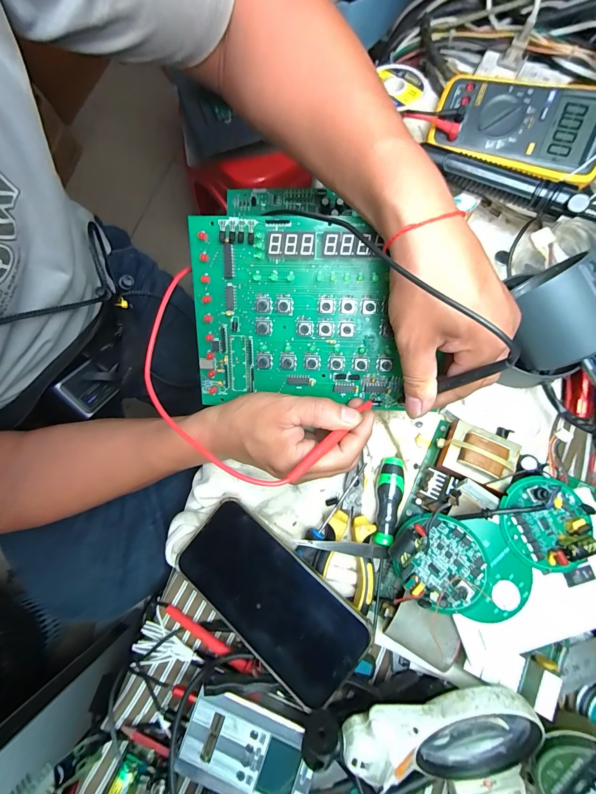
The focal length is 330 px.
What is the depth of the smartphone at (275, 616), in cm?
26.9
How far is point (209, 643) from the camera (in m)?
0.285
